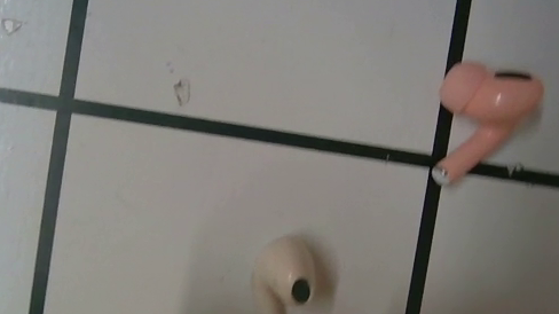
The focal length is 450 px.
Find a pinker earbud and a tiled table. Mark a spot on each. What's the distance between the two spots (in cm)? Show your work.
Pinker earbud: pixel (485, 106), depth ≈ 11.1 cm
Tiled table: pixel (238, 31), depth ≈ 11.9 cm
Offset across the image ≈ 6.4 cm
Depth offset = 11.9 − 11.1 = 0.8 cm
Total distance = √(offset across the image² + depth offset²) = √(6.4² + 0.8²) = 6.4 cm
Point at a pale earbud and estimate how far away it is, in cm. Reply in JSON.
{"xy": [284, 289], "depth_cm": 10.8}
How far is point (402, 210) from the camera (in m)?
0.12
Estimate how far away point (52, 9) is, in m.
0.12
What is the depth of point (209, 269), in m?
0.12
